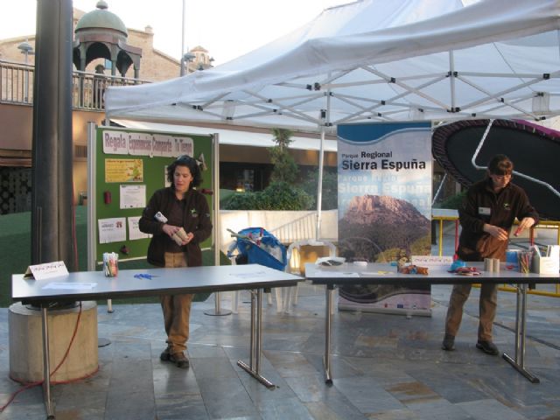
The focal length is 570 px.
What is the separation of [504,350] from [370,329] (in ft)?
4.27

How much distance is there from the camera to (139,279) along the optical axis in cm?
384

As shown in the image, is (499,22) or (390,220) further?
(390,220)

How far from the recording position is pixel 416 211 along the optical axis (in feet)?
20.0

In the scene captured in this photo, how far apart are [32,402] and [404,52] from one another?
3.39 meters

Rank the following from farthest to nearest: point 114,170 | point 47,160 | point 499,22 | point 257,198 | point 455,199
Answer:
1. point 455,199
2. point 257,198
3. point 114,170
4. point 47,160
5. point 499,22

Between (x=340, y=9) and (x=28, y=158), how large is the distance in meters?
12.6

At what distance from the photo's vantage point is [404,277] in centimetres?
411

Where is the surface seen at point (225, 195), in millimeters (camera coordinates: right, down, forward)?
(-1451, -383, 15031)

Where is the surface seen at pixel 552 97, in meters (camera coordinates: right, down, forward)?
(3.28, -1.35, 6.81)

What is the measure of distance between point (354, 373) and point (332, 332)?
1206mm

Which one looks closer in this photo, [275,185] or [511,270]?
[511,270]

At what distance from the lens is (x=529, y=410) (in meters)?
3.67

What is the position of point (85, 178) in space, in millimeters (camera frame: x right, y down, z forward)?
(-5815, -954, 16922)

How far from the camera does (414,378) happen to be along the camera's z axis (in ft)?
14.1

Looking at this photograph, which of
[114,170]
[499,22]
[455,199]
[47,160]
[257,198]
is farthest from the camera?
[455,199]

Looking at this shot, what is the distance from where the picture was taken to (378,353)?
495 cm

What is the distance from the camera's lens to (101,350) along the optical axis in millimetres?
4906

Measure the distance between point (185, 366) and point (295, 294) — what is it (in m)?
2.65

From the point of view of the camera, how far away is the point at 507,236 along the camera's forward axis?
185 inches

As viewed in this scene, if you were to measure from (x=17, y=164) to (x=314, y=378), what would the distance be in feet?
47.4

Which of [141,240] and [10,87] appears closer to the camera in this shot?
[141,240]

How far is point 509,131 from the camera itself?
20.9 ft
